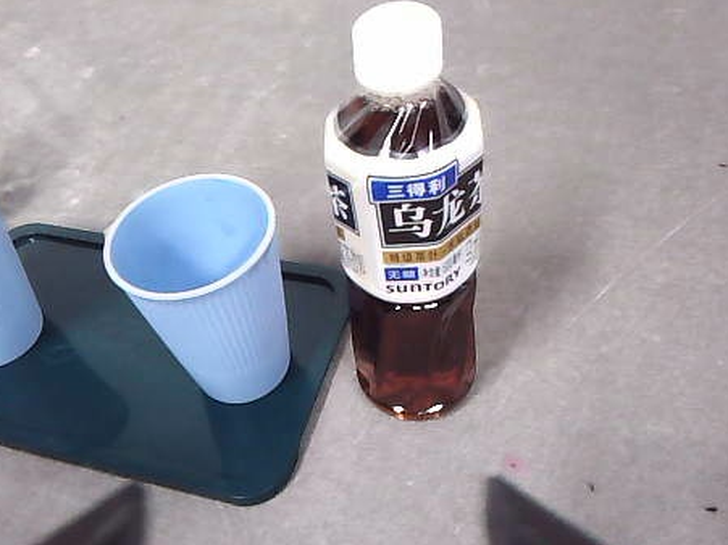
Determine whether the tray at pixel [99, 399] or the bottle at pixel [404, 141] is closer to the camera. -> the bottle
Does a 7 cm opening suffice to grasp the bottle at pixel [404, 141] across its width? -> yes
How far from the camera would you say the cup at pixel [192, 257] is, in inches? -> 15.3 in
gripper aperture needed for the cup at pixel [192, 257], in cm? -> 7.3 cm
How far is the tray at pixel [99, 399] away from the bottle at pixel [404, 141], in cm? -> 25.2 cm
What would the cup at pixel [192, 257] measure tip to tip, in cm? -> 11.8 cm
